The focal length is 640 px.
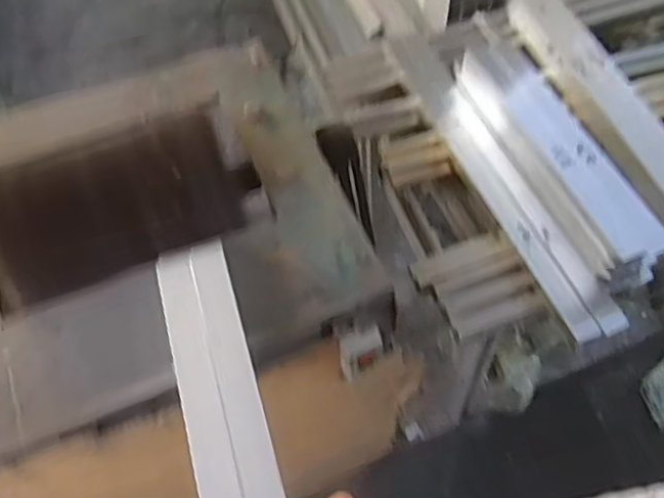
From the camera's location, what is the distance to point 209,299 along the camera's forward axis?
2.455ft

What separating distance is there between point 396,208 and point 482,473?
1.941ft

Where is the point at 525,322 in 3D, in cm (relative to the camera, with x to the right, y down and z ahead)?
(30.4, 11.5, 98.9)

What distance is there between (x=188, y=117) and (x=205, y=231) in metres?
0.150

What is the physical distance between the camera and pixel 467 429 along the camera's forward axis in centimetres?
136.2

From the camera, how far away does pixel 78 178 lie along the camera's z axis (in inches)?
31.60

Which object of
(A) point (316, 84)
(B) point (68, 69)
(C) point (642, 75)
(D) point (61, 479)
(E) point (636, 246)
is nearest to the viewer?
(D) point (61, 479)

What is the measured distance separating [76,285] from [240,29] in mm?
1438

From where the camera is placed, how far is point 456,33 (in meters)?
1.303

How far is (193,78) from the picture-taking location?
0.964 m

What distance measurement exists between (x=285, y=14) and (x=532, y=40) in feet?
3.236

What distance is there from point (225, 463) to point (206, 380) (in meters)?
0.090

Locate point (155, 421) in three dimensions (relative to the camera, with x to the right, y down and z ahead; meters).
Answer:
(-0.195, 0.191, 0.728)

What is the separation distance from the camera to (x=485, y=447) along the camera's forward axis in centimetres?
135.8

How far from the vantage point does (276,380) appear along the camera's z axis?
3.962 ft

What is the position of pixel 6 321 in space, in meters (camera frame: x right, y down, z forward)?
(-0.379, 0.084, 0.777)

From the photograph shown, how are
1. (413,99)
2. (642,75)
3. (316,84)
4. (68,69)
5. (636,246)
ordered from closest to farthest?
(636,246), (413,99), (642,75), (316,84), (68,69)

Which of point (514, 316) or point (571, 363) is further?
point (571, 363)

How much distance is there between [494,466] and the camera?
1.354m

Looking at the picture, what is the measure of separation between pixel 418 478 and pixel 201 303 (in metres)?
0.780

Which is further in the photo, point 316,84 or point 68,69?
point 68,69

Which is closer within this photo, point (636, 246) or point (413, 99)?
point (636, 246)

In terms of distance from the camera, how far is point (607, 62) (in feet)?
3.555
